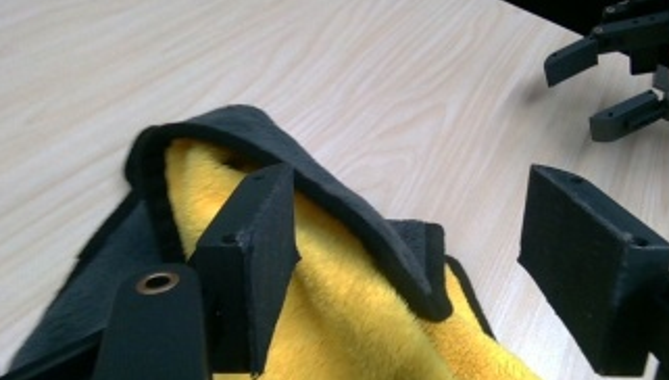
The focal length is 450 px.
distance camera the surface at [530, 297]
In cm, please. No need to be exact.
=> 24 cm
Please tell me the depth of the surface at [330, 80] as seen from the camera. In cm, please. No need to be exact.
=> 34 cm
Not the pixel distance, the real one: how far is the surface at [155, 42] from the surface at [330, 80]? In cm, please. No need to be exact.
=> 13 cm
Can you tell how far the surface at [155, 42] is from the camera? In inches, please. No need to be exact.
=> 13 in
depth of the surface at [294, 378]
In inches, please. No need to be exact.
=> 7 in
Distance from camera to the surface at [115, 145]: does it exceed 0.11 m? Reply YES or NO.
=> YES
